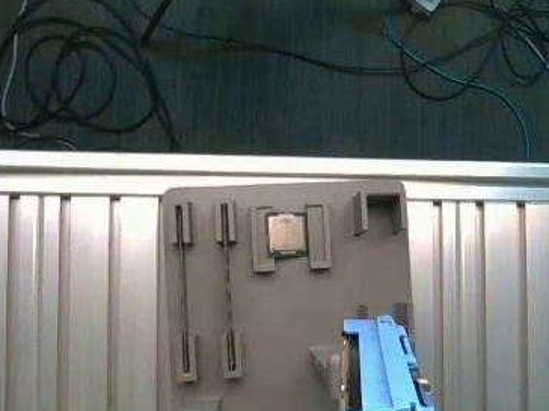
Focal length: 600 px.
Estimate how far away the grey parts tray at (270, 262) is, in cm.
50.0
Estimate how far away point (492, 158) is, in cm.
145.8
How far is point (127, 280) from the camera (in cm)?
50.0
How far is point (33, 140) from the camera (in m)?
1.300
